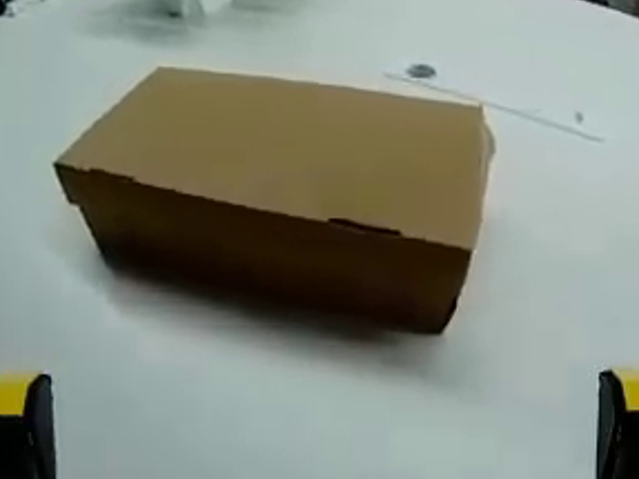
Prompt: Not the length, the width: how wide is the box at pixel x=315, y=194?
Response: 17.1 centimetres.

